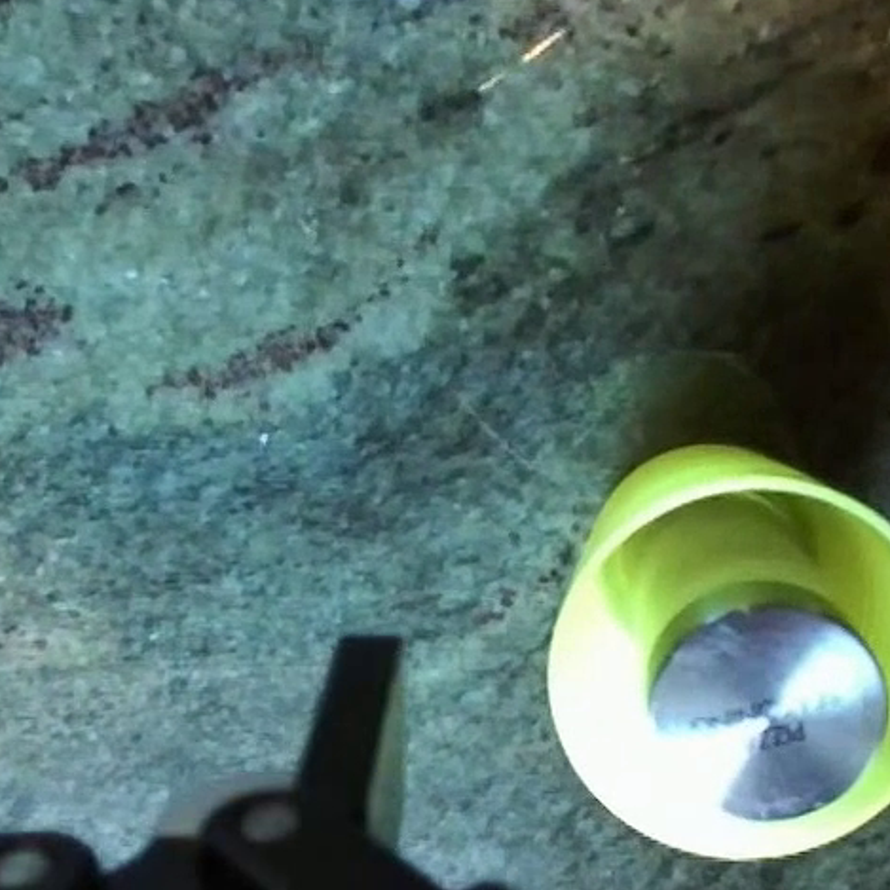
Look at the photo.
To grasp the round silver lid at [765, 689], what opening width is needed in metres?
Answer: 0.042
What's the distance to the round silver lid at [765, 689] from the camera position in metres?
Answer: 0.254
